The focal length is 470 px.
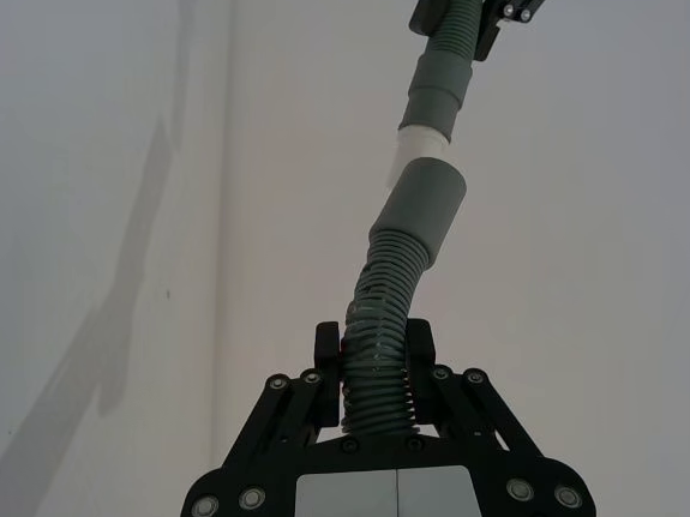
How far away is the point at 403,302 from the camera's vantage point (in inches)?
6.40

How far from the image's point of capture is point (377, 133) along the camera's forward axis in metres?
0.533

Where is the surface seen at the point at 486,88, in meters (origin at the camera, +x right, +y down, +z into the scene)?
(0.168, -0.202, 0.555)

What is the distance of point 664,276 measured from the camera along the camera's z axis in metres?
0.586

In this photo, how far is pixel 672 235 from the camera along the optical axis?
23.11 inches

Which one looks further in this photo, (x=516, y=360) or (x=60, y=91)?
(x=516, y=360)

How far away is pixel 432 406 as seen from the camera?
14.4cm

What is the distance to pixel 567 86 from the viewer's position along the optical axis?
1.867 ft

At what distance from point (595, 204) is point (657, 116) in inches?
5.57

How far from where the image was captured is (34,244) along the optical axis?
0.137 m

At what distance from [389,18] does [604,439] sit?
574mm

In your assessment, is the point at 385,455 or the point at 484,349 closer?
the point at 385,455

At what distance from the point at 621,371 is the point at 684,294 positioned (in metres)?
0.131

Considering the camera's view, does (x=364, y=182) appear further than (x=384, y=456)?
Yes

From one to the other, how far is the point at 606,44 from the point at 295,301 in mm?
496

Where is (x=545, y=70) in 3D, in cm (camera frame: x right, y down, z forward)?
(24.3, -22.9, 56.5)

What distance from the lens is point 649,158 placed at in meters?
0.583
